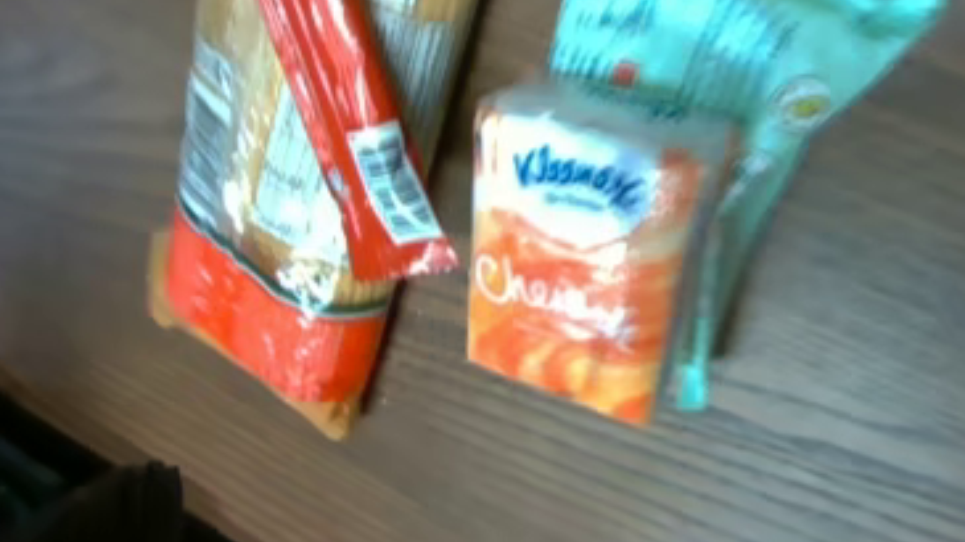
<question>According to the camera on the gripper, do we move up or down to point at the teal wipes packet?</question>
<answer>Looks like up.</answer>
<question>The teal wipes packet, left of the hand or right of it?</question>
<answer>Right for the teal wipes packet.</answer>
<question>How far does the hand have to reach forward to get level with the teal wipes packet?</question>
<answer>Approximately 10.8 cm.</answer>
